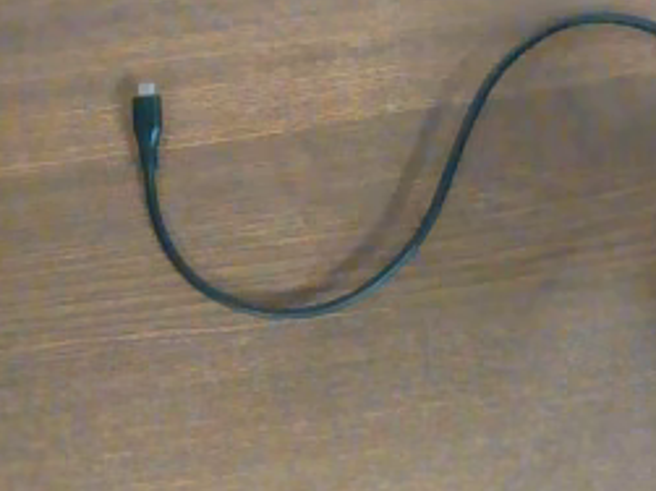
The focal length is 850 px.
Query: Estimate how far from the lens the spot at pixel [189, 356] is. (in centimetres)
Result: 44.4 cm or so.
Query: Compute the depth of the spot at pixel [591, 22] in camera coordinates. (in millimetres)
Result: Estimated at 491 mm.
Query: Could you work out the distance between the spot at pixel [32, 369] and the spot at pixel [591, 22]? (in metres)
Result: Close to 0.359 m.
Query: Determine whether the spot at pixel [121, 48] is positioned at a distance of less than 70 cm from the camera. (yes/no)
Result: yes
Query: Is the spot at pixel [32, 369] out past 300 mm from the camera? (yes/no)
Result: yes
